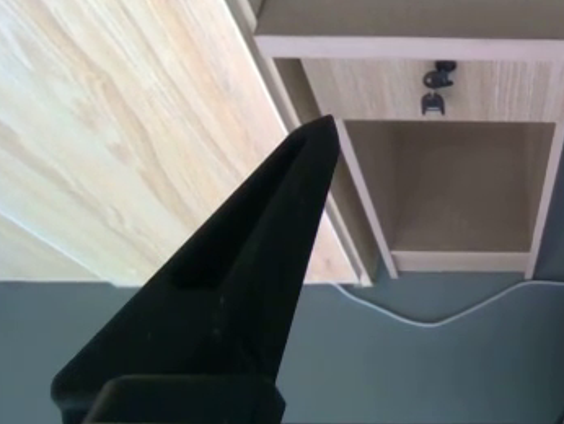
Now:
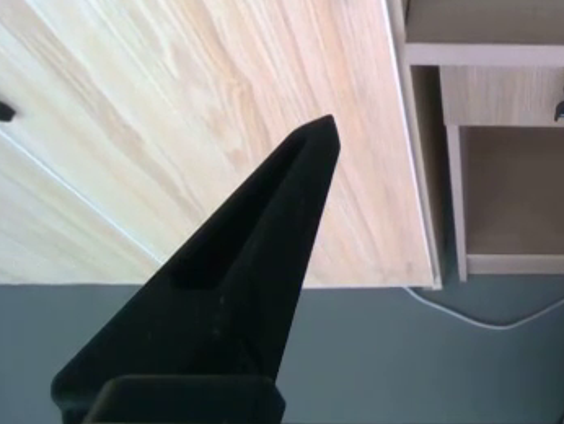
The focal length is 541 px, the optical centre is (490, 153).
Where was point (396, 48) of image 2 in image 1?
[248, 40]
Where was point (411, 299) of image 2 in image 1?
[343, 296]
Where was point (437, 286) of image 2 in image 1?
[365, 283]
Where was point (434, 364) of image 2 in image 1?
[359, 361]
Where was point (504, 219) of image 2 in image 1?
[431, 216]
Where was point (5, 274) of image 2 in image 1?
out of view
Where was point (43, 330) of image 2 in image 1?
out of view
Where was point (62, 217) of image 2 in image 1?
out of view
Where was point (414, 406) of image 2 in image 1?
[336, 404]
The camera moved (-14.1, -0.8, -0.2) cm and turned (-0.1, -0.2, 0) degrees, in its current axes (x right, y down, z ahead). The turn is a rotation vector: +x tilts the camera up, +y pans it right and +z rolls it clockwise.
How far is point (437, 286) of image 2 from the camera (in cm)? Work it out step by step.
In image 1: (365, 283)
Lens distortion: small
Corrected for the turn = (365, 283) rotated by (0.1, 0.2, 0) degrees = (367, 282)
Disparity in x = 367 - 437 = -70 px
Pixels from centre = 367 - 490 = -123 px
Depth = (focal length * move right - pixels from centre * move ahead) / disparity = (541 * (-14.1) - (-123) * (-0.2)) / (-70) = (-7628.1 - 24.6) / (-70) = -7652.7 / (-70) = 109.3 cm
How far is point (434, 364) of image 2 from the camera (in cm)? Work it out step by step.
In image 1: (359, 361)
Lens distortion: small
Corrected for the turn = (359, 361) rotated by (0.1, 0.2, 0) degrees = (361, 360)
Disparity in x = 361 - 434 = -73 px
Pixels from centre = 361 - 490 = -129 px
Depth = (focal length * move right - pixels from centre * move ahead) / disparity = (541 * (-14.1) - (-129) * (-0.2)) / (-73) = (-7628.1 - 25.8) / (-73) = -7653.9 / (-73) = 104.8 cm
